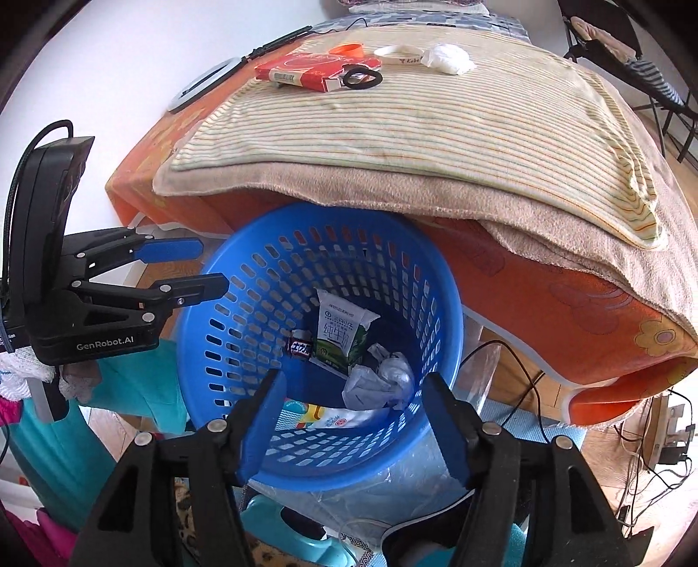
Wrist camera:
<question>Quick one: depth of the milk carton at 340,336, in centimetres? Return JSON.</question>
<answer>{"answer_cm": 38.1}</answer>
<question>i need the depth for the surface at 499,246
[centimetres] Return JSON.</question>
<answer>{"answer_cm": 15.0}</answer>
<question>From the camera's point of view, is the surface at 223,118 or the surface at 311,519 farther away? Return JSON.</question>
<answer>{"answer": "surface at 311,519"}</answer>
